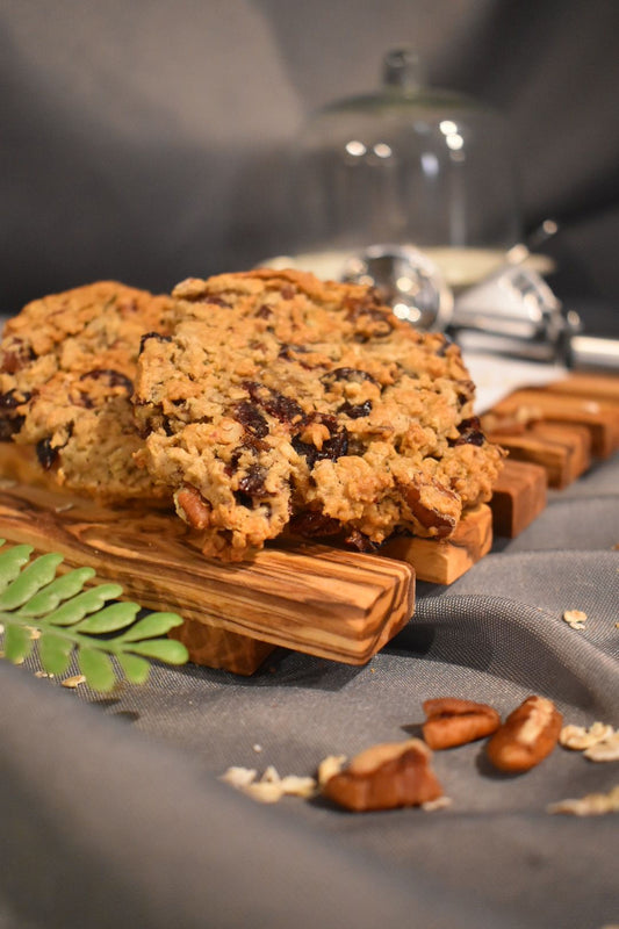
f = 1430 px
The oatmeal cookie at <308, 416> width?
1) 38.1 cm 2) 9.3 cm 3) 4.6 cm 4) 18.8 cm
2) 9.3 cm
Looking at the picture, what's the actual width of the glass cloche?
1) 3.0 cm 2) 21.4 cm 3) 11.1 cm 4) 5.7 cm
3) 11.1 cm
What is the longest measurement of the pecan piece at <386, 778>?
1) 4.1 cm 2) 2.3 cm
2) 2.3 cm
